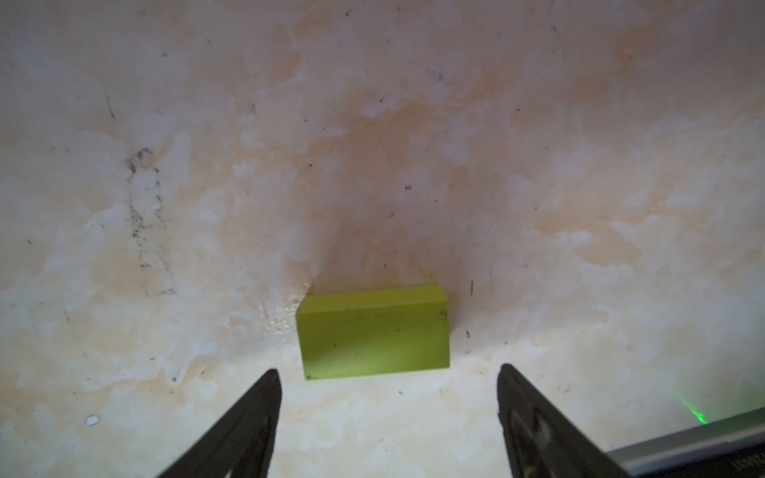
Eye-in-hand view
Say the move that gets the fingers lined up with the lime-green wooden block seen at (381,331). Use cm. 0.2 to the left / 1.0 up
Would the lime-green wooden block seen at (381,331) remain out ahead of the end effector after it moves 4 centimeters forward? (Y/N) N
